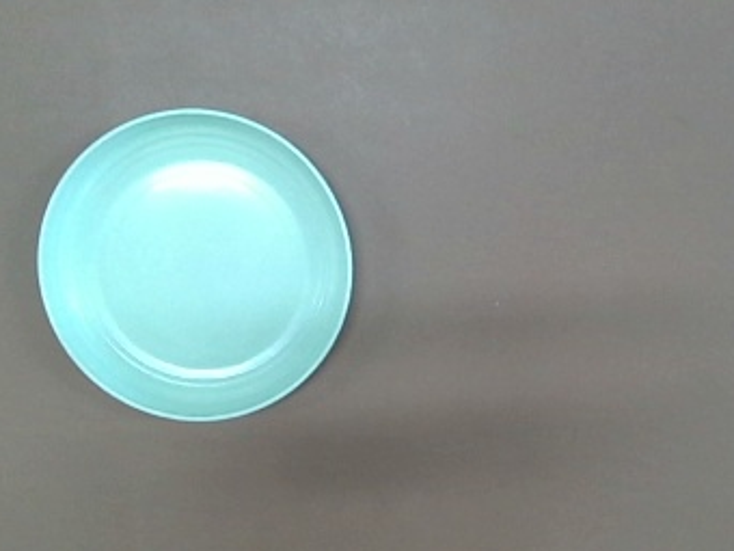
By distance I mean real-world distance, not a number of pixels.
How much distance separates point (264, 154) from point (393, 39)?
10.9cm

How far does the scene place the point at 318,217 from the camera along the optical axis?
1.769ft

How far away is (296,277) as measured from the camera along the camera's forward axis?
0.547 m

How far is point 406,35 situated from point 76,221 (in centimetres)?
24.0

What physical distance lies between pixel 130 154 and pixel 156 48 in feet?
0.226

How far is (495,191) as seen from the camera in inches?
21.46

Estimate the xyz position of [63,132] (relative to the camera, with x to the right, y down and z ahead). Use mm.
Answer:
(-195, -91, 539)

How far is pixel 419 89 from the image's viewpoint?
1.761 feet

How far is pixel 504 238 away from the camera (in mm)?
549

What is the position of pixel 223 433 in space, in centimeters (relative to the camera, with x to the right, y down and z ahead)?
(-9.8, 10.7, 56.5)

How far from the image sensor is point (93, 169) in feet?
1.724

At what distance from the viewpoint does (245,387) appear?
0.546 metres

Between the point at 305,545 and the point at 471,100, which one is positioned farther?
the point at 305,545

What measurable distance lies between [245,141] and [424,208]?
4.81 inches

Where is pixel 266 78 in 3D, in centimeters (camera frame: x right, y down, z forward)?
(-6.4, -12.5, 53.6)

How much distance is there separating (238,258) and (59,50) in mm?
172

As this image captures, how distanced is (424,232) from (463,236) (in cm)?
2.6

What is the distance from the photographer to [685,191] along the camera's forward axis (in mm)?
545

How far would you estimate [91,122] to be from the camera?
0.538 metres
